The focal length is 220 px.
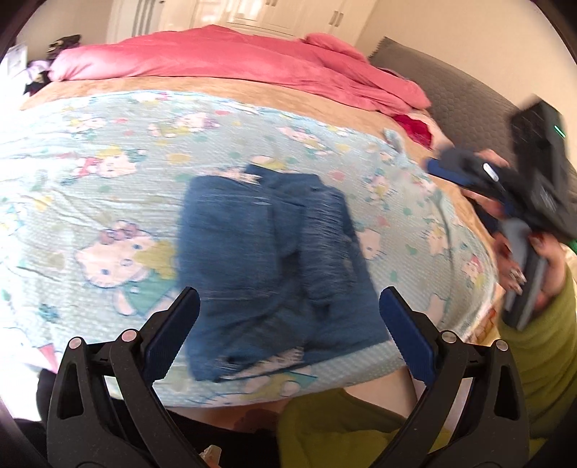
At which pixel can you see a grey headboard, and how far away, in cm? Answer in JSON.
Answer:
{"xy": [446, 86], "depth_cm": 95.1}

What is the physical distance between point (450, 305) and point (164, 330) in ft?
1.188

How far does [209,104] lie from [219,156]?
20.0 centimetres

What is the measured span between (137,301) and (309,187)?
0.237 metres

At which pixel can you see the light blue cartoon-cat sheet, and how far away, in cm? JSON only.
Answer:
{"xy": [108, 187], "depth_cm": 20.6}

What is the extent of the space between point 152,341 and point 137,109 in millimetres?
473

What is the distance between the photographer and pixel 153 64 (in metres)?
0.461

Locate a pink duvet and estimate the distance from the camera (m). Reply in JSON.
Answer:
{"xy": [223, 64], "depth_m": 0.561}

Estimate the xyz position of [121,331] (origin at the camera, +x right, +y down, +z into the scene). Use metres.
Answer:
(-0.135, 0.082, 0.128)

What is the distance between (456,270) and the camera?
304 mm

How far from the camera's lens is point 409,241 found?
0.309m

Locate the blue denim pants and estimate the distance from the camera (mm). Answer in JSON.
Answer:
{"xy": [274, 266], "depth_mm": 175}

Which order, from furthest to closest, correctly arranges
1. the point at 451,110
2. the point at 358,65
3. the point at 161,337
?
the point at 451,110 > the point at 358,65 > the point at 161,337

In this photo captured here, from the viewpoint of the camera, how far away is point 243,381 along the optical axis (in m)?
0.150

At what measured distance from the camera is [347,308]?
0.199 metres

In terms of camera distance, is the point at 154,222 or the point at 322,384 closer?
the point at 322,384

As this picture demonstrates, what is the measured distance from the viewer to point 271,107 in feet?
1.606

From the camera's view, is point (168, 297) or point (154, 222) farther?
point (154, 222)

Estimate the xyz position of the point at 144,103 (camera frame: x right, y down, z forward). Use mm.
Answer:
(-318, -278, 354)

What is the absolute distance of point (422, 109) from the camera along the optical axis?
100.1 cm

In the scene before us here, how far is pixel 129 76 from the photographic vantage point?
45.0cm
